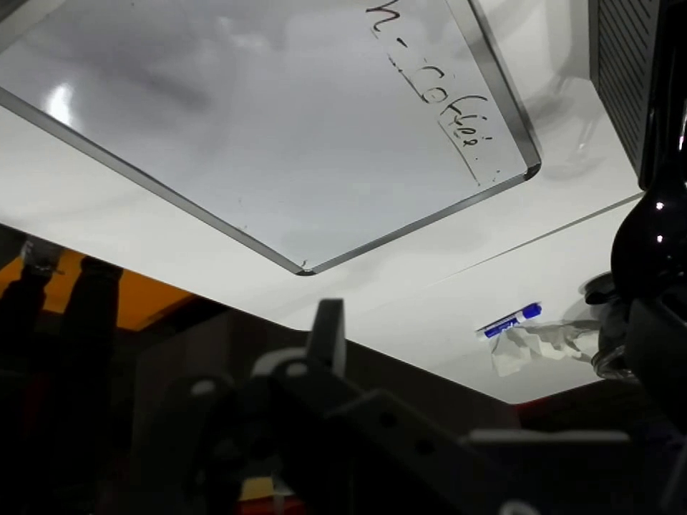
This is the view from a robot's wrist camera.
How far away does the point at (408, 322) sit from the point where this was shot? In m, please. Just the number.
0.739
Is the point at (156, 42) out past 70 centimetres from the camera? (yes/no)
No.
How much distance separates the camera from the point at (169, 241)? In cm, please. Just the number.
49.7
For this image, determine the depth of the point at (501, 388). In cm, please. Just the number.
113.4
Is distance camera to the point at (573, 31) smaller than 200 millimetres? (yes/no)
No.
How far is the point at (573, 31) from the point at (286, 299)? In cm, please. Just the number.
41.1
